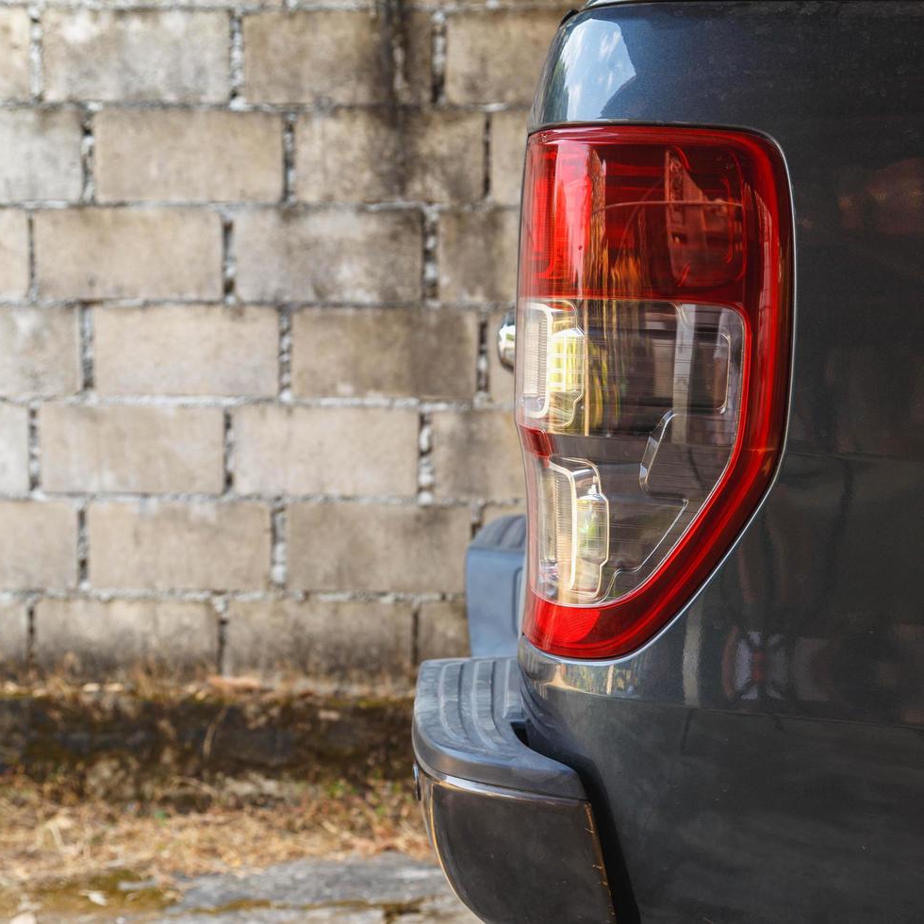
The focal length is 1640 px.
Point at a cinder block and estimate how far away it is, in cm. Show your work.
Position in the image: (188, 156)
Edges: (93, 154), (283, 156)
Size in pixels = sqrt((283 - 93)**2 + (156 - 154)**2) = 190 px
Actual size ~ 39.4 cm
Distance = focal length * actual size / size in pixels = 1640 * 39.4 / 190 = 340.1 cm
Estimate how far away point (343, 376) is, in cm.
345.0
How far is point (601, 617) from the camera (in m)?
2.023
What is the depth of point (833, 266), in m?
1.939
